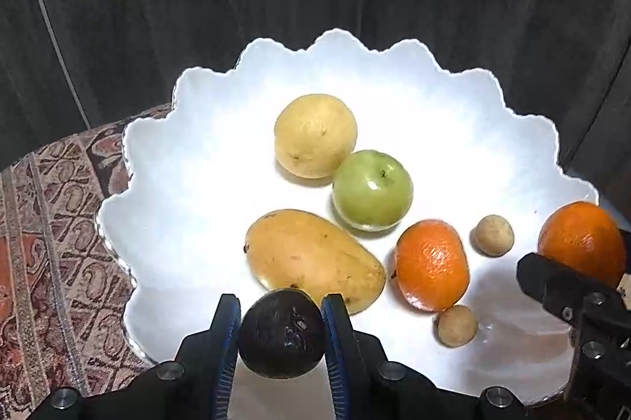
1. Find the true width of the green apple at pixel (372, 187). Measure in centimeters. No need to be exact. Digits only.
5
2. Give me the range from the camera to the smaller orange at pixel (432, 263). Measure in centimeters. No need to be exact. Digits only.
16
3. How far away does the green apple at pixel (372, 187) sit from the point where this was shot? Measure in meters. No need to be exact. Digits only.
0.19
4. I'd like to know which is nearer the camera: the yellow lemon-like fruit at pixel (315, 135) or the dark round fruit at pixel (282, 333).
dark round fruit
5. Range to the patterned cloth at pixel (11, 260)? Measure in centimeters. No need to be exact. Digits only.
21
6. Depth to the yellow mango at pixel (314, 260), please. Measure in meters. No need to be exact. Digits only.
0.17
